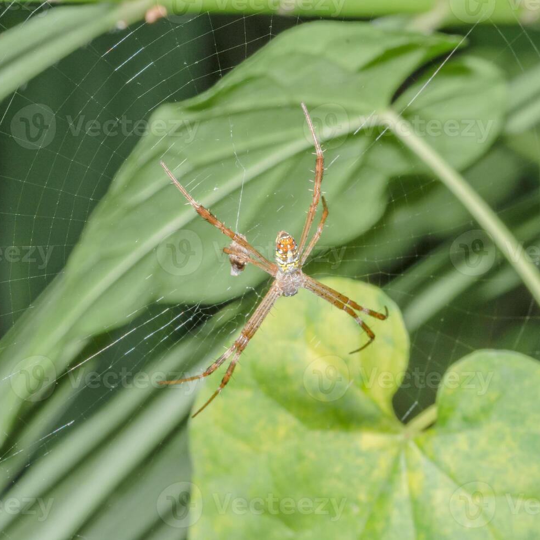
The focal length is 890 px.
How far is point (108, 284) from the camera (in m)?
0.098
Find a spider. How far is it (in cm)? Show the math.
Position in the image: (276, 270)
Edge pixels: (194, 416), (303, 103)
Size in the image = sqrt((303 - 194)^2 + (416 - 103)^2) = 331 px
Real size: about 4.4 cm
Depth = focal length * real size / size in the image = 890 * 4.4 / 331 = 11.8 cm
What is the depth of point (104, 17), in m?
0.095
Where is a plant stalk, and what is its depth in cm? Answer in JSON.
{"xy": [515, 260], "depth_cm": 10.5}
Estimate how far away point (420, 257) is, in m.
0.132
